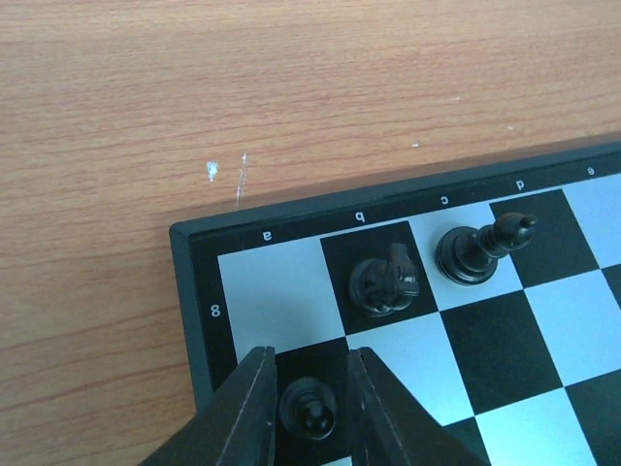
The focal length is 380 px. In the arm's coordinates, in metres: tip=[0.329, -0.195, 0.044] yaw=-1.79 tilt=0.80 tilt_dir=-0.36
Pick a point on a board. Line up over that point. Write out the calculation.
Board: pixel (505, 340)
Spot straight below the gripper: (305, 373)
Error right in the picture ≈ 0.063 m
Error up in the picture ≈ 0.010 m
Picture right, in the arm's axes = (cos(yaw), sin(yaw)) = (cos(-1.79), sin(-1.79)) = (-0.217, -0.976)
Picture up, in the arm's axes = (-sin(yaw), cos(yaw)) = (0.976, -0.217)
Move = error right × picture right + error up × picture up = 0.063 × (-0.217, -0.976) + 0.010 × (0.976, -0.217) = (-0.004, -0.064) m
Goal = tip + move = (0.329, -0.195) + (-0.004, -0.064) = (0.325, -0.259) m
Length of the move = √((-0.004)² + (-0.064)²) = 0.064 m
Lined up before the move (within 0.02 m)? 0.064 ≥ 0.02, so no
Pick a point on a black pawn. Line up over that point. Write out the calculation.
Black pawn: pixel (309, 410)
Spot straight below the gripper: (305, 373)
Error right in the picture ≈ 0.000 m
Error up in the picture ≈ -0.009 m
Picture right, in the arm's axes = (cos(yaw), sin(yaw)) = (cos(-1.79), sin(-1.79)) = (-0.217, -0.976)
Picture up, in the arm's axes = (-sin(yaw), cos(yaw)) = (0.976, -0.217)
Move = error right × picture right + error up × picture up = 0.000 × (-0.217, -0.976) + (-0.009) × (0.976, -0.217) = (-0.009, 0.002) m
Goal = tip + move = (0.329, -0.195) + (-0.009, 0.002) = (0.320, -0.193) m
Length of the move = √((-0.009)² + 0.002²) = 0.009 m
Lined up before the move (within 0.02 m)? 0.009 < 0.02, so yes
